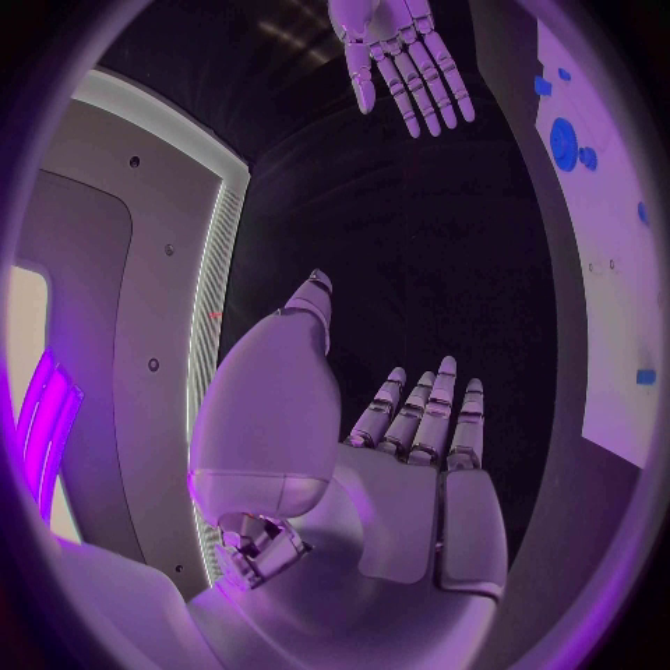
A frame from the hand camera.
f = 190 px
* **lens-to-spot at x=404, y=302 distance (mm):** 501
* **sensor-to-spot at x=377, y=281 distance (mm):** 558
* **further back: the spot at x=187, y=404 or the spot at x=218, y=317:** spot at x=218, y=317
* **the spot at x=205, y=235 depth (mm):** 1118
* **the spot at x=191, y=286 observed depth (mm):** 1042
